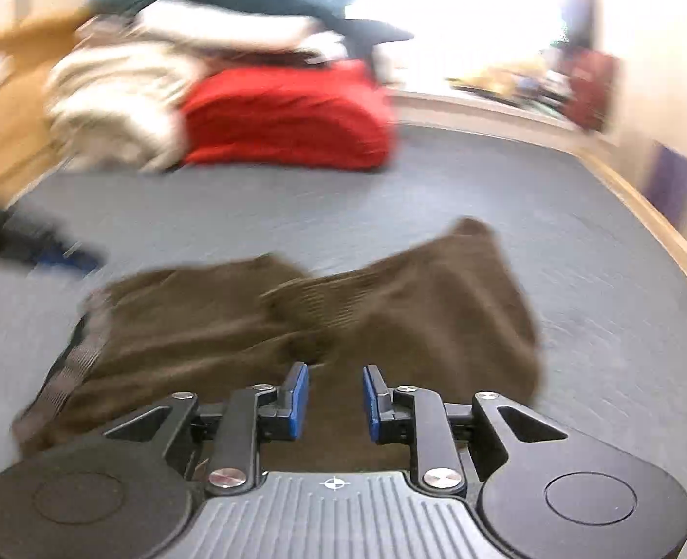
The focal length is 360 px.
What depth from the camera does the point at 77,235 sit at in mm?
646

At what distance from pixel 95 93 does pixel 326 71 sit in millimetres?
719

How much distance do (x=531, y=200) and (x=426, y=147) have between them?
39.9 cm

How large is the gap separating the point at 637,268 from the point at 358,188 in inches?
27.23

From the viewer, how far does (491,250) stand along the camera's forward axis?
57.5cm

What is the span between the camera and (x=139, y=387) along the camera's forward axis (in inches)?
14.91

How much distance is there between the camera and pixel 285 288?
18.56 inches

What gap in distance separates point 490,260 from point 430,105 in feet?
3.337

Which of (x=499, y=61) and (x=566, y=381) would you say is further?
(x=499, y=61)

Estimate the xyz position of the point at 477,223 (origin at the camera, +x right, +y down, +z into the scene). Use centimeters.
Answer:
(25.5, -10.7, 66.4)

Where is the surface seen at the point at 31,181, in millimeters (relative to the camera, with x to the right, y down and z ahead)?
(-1102, -358, 923)

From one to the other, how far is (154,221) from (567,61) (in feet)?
6.232

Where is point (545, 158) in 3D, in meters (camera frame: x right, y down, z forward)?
(0.761, -0.457, 1.182)

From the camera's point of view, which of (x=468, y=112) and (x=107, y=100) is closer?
(x=107, y=100)

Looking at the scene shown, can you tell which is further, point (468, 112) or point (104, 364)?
point (468, 112)

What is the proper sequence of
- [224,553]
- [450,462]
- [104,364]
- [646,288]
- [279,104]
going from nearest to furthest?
[224,553] < [450,462] < [104,364] < [646,288] < [279,104]

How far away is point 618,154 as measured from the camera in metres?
1.248

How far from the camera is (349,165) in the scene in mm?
928

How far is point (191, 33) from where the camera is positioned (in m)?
0.831

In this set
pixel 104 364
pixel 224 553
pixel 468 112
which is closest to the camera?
pixel 224 553

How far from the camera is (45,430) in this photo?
12.10 inches

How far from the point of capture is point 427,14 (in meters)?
1.532

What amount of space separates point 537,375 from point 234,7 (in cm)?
118.9
